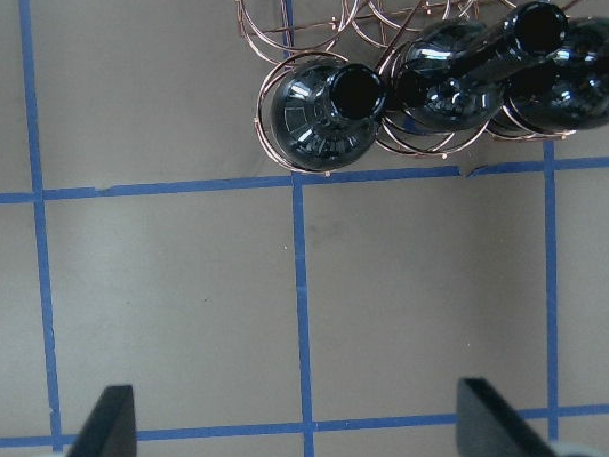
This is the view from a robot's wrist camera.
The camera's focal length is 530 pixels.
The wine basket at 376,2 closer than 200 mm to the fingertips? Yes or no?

no

